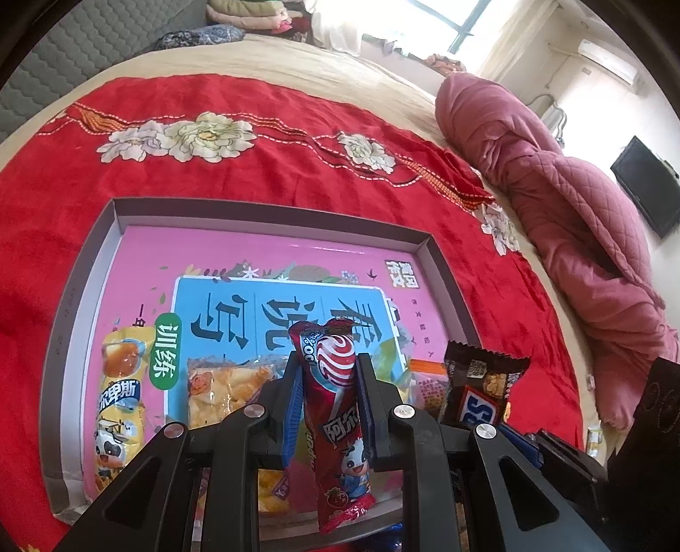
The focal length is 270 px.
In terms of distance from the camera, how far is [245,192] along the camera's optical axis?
0.241m

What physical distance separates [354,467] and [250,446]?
0.060 m

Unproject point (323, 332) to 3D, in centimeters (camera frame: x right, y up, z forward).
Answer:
(-0.7, -2.5, 11.5)

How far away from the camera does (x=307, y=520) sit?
10.6 cm

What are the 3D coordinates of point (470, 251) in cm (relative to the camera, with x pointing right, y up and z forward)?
(17.3, 3.5, 32.6)

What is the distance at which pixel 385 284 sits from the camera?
0.239 metres

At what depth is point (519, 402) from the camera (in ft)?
0.704

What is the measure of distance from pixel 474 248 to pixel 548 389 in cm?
22.3

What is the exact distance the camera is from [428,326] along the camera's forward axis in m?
0.228

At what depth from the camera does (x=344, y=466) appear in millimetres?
96

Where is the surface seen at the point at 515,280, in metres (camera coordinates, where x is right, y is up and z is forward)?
(0.280, -0.003, 0.362)

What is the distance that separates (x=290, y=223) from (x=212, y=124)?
0.693 feet

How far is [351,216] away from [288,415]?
18.3cm

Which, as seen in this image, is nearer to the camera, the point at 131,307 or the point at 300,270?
the point at 131,307

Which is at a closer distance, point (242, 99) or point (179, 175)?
point (179, 175)

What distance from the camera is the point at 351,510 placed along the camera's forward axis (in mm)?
93

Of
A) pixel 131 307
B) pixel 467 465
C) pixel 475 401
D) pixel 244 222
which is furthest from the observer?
pixel 244 222

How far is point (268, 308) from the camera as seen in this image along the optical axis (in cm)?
18.2

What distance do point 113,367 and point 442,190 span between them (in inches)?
17.86

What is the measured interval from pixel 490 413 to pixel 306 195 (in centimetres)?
24.2

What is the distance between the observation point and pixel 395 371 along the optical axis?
0.189m

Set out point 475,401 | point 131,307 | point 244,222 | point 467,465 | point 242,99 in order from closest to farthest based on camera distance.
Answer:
point 467,465, point 475,401, point 131,307, point 244,222, point 242,99
